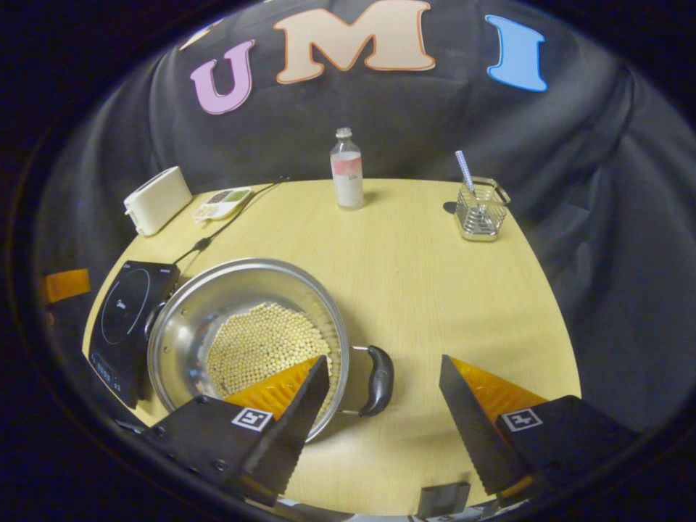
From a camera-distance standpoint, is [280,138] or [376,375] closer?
[376,375]

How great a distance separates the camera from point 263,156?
2.077ft

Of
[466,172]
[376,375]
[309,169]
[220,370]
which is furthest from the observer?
[309,169]

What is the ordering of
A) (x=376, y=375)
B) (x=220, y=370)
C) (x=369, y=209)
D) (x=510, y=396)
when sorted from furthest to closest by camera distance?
(x=369, y=209), (x=220, y=370), (x=376, y=375), (x=510, y=396)

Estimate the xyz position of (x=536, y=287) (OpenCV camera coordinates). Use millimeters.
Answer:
(317, 50, 299)

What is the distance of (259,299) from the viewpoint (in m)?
0.33

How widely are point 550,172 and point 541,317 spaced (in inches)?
20.79

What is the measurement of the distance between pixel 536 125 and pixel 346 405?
0.78m

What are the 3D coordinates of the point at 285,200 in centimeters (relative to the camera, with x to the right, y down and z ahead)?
(-17.7, -18.7, 60.8)

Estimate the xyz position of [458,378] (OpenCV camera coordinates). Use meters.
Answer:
(0.059, 0.075, 0.104)

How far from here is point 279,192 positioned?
658 mm

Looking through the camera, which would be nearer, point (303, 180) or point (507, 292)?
point (507, 292)

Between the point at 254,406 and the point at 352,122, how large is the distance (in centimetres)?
65.0

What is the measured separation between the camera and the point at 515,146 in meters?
0.44

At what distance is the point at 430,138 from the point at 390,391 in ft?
2.04

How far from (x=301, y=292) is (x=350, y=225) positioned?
0.24 m

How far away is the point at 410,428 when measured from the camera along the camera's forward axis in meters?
0.19

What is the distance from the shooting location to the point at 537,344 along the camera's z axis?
0.23 meters

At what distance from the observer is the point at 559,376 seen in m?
0.18

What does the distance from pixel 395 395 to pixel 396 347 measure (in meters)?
0.07

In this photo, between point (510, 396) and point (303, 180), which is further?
point (303, 180)

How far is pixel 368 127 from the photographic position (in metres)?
0.52

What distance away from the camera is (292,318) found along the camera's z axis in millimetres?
309
